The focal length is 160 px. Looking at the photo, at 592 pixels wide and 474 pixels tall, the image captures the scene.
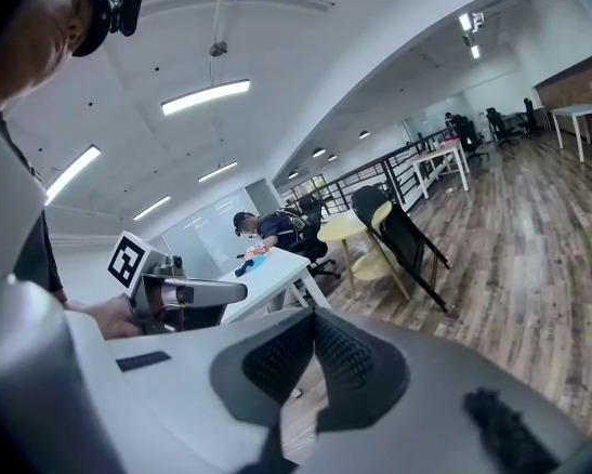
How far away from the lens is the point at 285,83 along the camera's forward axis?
263.0 cm

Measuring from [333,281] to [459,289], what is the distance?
127.2 cm

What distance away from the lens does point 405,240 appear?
953 millimetres

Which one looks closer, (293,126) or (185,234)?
(293,126)

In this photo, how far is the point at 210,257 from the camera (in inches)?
207.91

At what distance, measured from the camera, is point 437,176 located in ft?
8.877

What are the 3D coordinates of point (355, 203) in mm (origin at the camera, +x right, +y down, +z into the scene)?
(343, -191, 887)

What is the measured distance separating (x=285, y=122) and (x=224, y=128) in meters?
1.655

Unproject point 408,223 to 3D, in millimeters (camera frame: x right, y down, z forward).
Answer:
(835, -93, 1039)

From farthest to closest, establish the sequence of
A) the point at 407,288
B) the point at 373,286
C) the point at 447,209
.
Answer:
the point at 447,209, the point at 373,286, the point at 407,288

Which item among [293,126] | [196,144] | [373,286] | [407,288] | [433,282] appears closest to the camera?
[433,282]

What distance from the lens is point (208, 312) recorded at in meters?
0.219

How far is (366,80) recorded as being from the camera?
158.8 cm

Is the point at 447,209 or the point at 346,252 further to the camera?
the point at 447,209

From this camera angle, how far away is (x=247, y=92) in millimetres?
2713

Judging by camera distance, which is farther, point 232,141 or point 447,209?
point 232,141

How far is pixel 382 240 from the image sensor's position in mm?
837

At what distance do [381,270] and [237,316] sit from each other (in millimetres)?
1016

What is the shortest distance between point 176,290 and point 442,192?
3428 millimetres

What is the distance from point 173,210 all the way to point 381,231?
590.5 centimetres

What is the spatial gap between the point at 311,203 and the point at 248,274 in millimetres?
1194

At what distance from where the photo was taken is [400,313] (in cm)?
98.6

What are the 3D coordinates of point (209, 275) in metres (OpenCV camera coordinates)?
(-2.947, 1.313, 5.286)
